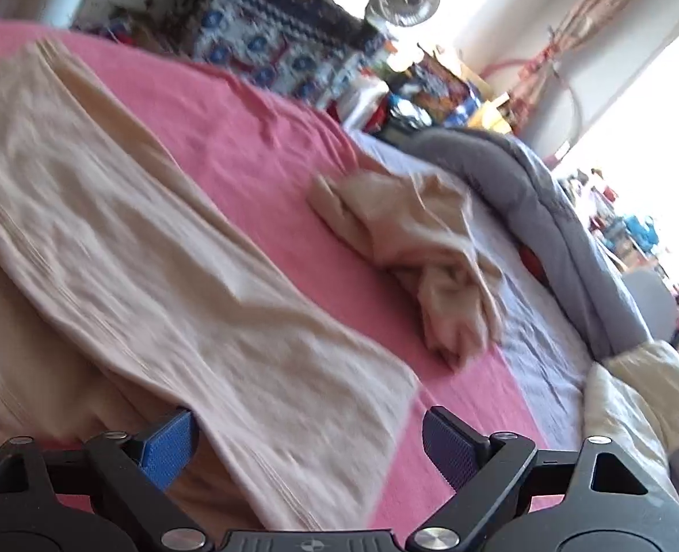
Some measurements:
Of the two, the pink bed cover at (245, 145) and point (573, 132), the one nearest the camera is the pink bed cover at (245, 145).
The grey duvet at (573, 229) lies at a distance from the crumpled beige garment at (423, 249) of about 748 millimetres.
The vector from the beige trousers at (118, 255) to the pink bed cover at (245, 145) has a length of 259 millimetres.
